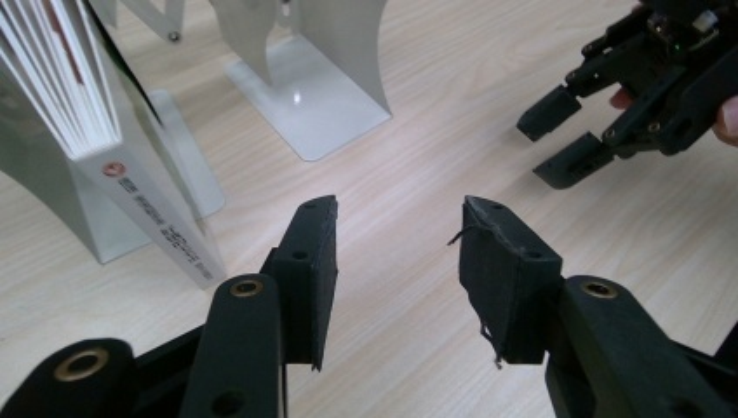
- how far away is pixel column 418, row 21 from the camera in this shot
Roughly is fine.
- That's 15 in.
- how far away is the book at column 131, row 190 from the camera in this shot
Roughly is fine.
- That's 6 in.
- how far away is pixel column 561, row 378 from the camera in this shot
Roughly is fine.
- That's 3 in.
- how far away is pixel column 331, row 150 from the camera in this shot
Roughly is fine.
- That's 12 in.
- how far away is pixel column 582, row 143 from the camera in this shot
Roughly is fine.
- That's 9 in.
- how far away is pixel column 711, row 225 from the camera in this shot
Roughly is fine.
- That's 11 in.
